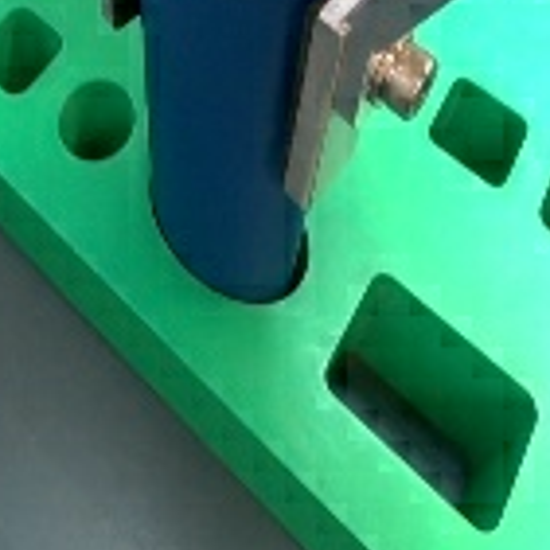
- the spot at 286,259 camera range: 0.19 m
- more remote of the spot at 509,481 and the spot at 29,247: The spot at 29,247
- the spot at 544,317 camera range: 0.20 m
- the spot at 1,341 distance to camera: 0.23 m
